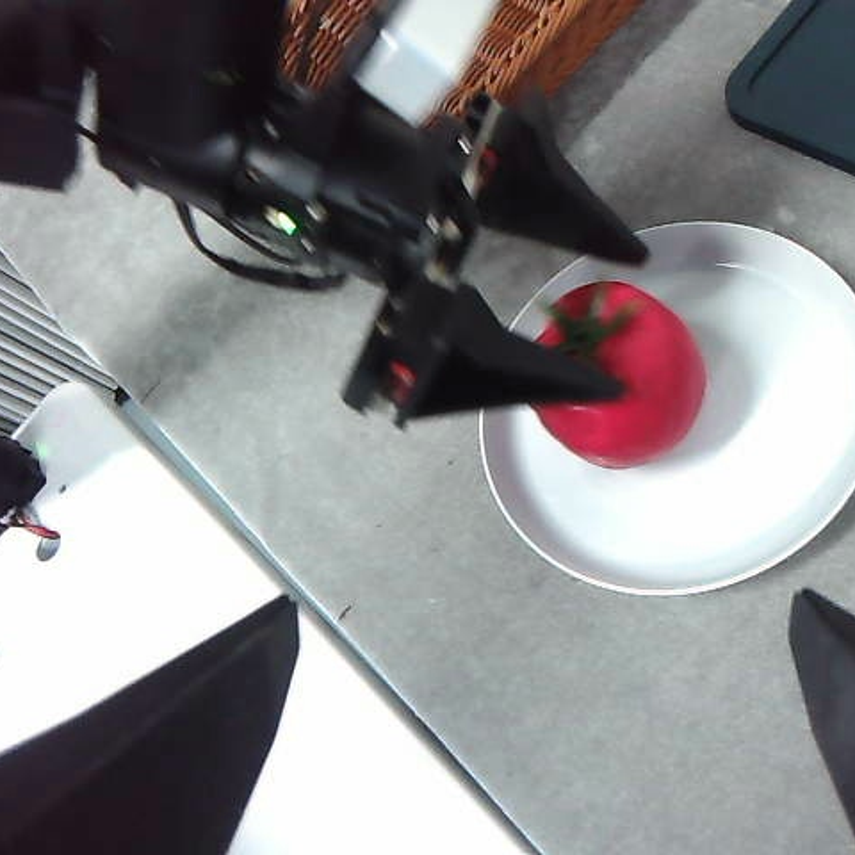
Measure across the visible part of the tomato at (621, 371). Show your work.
True span ≈ 7.8 cm
Edge pixels: (614, 468), (628, 285)
Span in the image = √((628 − 614)² + (468 − 285)²) = 184 px
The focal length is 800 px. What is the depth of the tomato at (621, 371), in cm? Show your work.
Depth = focal length × true span / span in the image = 800 × 7.8 / 184 = 33.9 cm
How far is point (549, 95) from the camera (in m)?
0.489
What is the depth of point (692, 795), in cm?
31.8
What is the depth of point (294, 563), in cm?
43.0
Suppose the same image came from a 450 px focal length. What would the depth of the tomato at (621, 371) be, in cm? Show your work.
Depth = focal length × true span / span in the image = 450 × 7.8 / 184 = 19.1 cm
